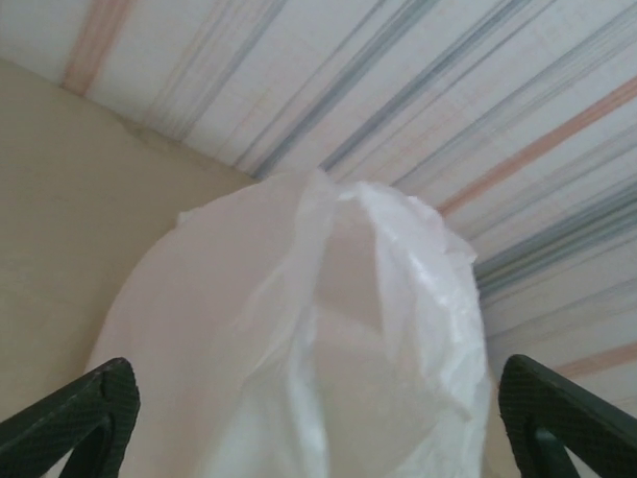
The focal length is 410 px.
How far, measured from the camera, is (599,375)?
0.770m

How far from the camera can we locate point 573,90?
0.586 metres

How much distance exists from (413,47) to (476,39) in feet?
0.263

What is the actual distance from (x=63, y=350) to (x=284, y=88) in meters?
0.385

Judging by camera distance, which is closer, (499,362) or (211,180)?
(211,180)

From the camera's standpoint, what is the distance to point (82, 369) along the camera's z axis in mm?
343

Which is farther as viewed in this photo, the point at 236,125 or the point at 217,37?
the point at 236,125

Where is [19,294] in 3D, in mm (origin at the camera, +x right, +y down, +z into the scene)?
(-255, 47, 339)

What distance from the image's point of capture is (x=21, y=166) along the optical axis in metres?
0.397

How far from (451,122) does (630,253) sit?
1.599 feet

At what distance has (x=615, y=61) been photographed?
1.820ft

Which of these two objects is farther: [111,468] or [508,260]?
[508,260]

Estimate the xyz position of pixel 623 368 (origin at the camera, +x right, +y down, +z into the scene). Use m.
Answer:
(0.561, 0.238, 0.747)

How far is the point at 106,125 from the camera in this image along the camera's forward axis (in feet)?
1.630

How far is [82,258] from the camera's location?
15.47 inches

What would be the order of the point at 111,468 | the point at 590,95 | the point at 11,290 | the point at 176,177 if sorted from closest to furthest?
the point at 111,468, the point at 11,290, the point at 176,177, the point at 590,95

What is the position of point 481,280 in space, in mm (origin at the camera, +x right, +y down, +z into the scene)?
(399, 101, 1000)

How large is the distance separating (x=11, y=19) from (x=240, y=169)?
1.040 feet

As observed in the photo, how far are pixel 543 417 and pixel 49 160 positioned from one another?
0.488m

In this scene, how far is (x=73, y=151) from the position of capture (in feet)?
1.461

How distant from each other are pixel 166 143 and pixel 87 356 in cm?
30.8

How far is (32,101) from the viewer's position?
0.442 meters

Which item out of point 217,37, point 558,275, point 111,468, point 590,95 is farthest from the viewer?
point 558,275
